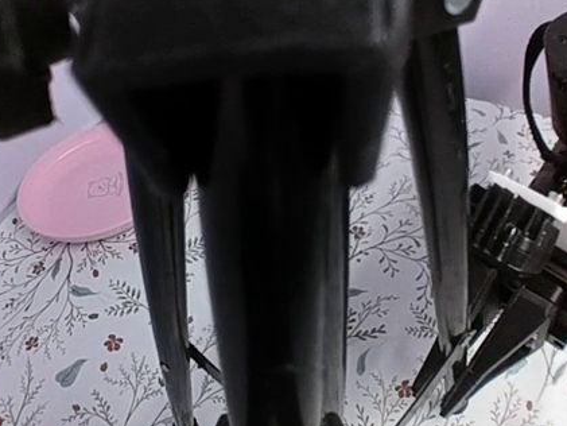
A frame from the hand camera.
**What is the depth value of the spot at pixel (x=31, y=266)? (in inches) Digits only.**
16.6

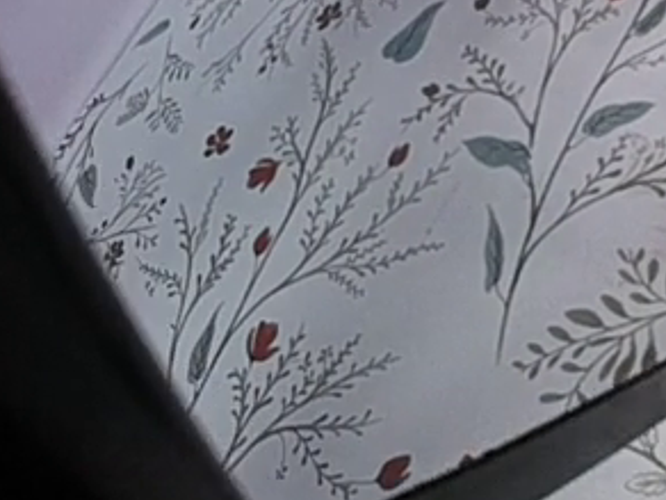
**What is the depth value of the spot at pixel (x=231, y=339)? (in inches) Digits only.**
11.0

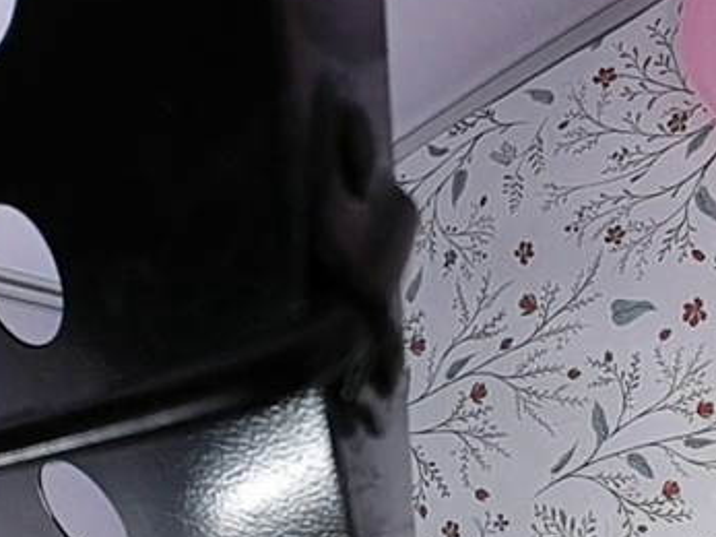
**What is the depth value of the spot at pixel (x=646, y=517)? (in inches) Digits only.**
15.2

